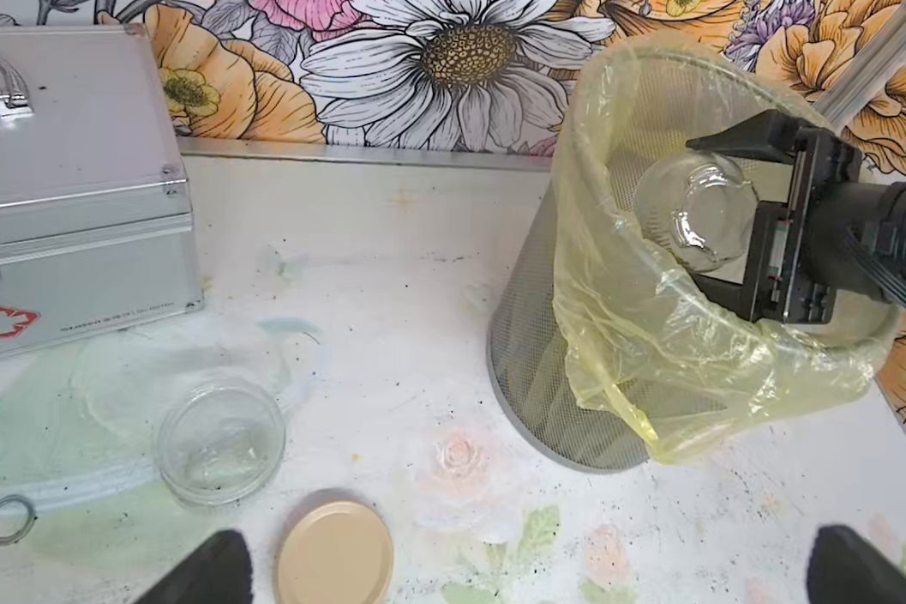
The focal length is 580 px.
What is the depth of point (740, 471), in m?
0.596
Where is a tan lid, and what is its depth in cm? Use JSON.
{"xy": [336, 557], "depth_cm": 41.6}
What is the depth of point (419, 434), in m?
0.500
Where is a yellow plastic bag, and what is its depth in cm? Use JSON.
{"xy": [696, 374], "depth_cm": 30.7}
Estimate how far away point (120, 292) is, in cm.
43.0
